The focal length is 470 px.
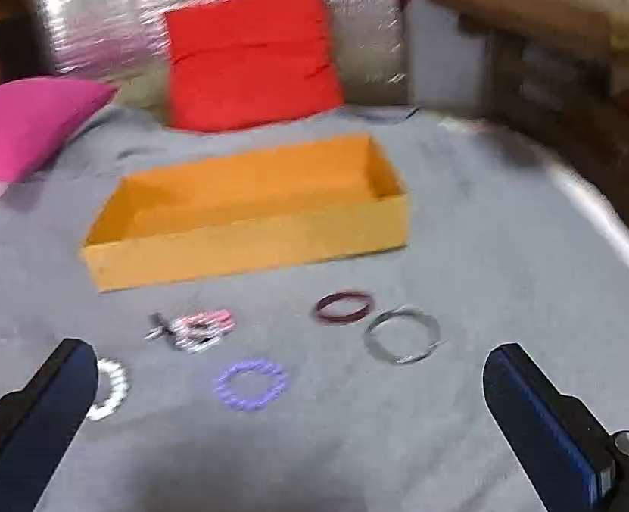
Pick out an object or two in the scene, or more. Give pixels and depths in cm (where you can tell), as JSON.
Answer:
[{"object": "purple bead bracelet", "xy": [252, 383]}, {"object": "grey cloth", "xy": [506, 293], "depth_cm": 43.7}]

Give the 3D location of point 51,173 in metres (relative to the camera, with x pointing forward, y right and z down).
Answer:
(0.779, -0.502, -0.149)

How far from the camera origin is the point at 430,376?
1.226 ft

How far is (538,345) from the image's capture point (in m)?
0.380

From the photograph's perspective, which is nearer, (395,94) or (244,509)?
(244,509)

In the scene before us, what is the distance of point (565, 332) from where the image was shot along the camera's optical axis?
1.268 ft

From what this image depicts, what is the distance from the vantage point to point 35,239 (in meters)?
0.641

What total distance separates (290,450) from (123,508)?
0.138 meters

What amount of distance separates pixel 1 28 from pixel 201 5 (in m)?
0.572

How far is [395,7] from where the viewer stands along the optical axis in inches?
41.21

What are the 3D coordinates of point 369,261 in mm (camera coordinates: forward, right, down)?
(506, 60, 7)

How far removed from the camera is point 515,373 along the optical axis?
0.095 metres

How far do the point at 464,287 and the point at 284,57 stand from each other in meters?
0.757

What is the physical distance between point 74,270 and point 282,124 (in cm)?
51.6

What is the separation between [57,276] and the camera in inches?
21.85

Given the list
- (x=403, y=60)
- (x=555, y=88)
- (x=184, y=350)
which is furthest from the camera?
(x=403, y=60)

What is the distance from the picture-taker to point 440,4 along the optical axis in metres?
0.986

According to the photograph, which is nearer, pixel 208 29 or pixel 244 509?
pixel 244 509
